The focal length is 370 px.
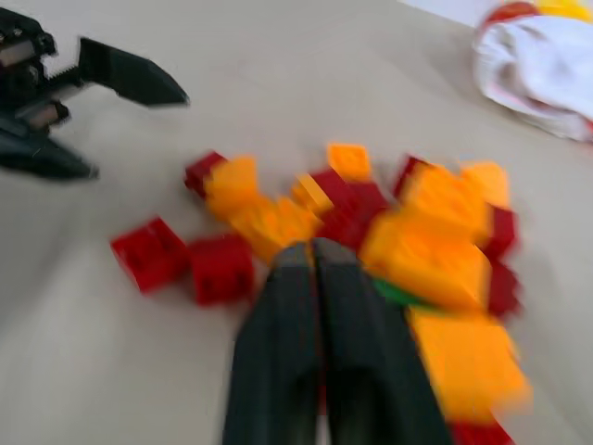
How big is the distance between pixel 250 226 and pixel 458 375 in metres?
0.12

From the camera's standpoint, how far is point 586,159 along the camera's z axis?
13.58 inches

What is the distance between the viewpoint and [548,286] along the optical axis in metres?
0.23

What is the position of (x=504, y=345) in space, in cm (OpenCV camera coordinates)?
(9.4, 5.5, 16.0)

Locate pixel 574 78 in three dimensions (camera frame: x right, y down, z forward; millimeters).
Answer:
(292, -147, 372)

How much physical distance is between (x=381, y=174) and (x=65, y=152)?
20.8cm

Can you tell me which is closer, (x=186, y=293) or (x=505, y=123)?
(x=186, y=293)

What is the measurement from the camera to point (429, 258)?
0.585 feet

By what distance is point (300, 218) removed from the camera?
0.21 m

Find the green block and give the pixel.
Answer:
[398, 292]

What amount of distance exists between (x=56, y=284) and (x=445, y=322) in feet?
0.65

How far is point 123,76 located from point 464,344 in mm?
239

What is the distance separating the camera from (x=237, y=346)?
6.5cm

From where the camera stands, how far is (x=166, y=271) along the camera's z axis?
18.9 cm

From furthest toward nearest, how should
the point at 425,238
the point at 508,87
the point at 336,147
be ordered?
1. the point at 508,87
2. the point at 336,147
3. the point at 425,238

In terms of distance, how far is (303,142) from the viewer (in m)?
0.30

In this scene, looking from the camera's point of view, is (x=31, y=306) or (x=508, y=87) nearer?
(x=31, y=306)

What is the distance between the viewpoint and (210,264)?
18.3 cm
